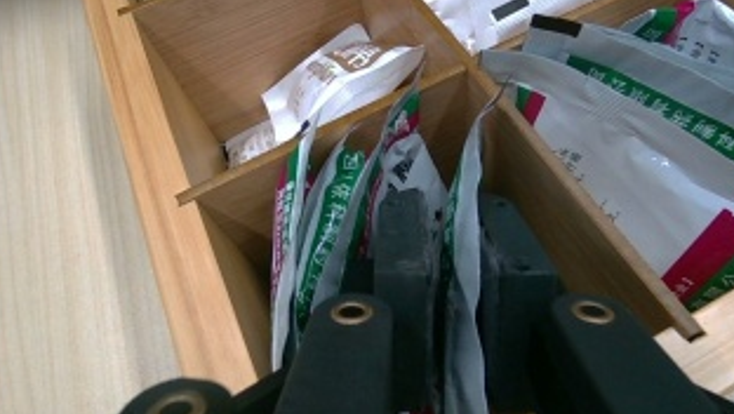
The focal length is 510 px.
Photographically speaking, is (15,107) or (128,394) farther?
(15,107)

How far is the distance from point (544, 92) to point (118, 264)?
0.159 metres

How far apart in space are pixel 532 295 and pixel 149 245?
0.249 ft

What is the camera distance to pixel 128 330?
0.587 ft

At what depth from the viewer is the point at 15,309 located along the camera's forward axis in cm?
18.9

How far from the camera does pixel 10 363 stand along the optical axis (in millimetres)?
179

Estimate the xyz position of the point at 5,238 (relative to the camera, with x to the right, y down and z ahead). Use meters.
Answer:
(-0.139, 0.012, 0.206)

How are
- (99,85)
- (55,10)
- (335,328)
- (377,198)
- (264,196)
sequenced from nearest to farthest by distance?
(335,328), (377,198), (264,196), (99,85), (55,10)

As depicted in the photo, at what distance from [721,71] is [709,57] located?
0.071 ft

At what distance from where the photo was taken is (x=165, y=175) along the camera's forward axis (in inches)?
4.50

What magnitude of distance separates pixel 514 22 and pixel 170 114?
3.46 inches

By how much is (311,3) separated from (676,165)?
0.120 m

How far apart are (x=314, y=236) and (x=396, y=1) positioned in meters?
0.084

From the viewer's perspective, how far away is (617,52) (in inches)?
4.08

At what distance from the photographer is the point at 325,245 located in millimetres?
87

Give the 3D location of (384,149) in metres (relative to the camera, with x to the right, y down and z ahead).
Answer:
(0.004, -0.012, 0.105)

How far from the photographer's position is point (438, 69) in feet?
0.425

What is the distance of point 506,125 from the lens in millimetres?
109

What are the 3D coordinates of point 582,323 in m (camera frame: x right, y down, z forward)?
(0.026, 0.014, 0.061)

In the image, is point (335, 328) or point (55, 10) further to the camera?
point (55, 10)

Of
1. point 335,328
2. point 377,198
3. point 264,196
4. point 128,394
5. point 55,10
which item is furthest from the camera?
point 55,10

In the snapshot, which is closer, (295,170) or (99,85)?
(295,170)

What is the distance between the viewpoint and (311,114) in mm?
136
